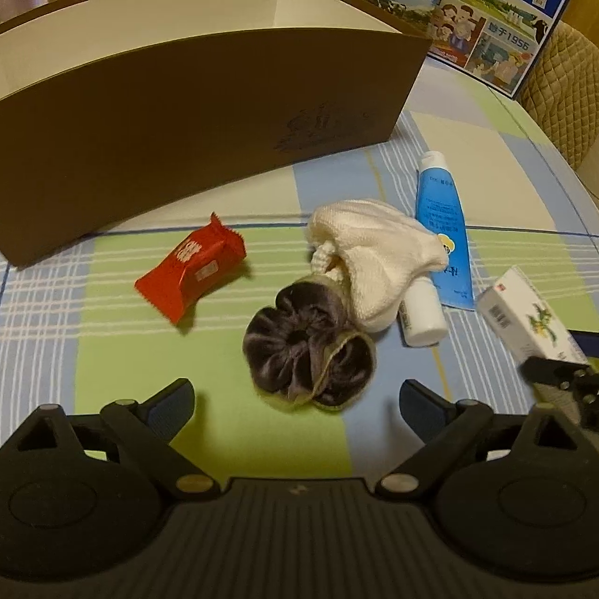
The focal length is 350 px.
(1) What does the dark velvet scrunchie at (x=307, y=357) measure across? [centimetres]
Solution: 6.1 centimetres
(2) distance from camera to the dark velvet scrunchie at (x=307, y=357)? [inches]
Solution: 6.5 inches
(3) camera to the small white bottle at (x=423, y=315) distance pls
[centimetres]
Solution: 19.6 centimetres
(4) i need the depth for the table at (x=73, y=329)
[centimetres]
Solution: 18.0 centimetres
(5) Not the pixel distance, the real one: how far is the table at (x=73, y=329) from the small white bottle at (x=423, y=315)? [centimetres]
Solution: 21.0 centimetres
